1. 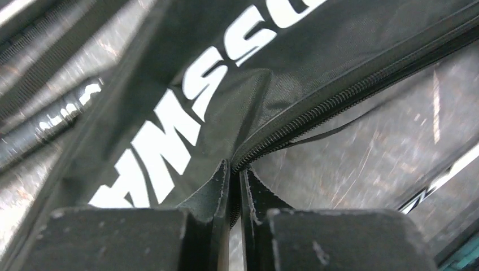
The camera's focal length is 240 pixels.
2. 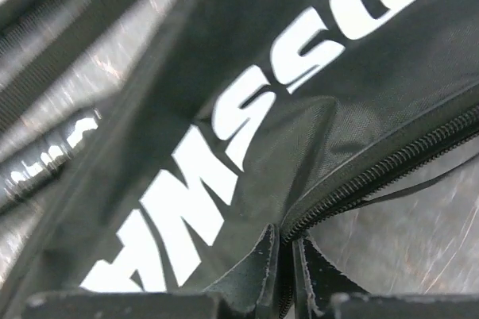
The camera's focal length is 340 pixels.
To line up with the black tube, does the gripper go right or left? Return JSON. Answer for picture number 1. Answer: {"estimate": "left"}
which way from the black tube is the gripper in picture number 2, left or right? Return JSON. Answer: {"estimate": "right"}
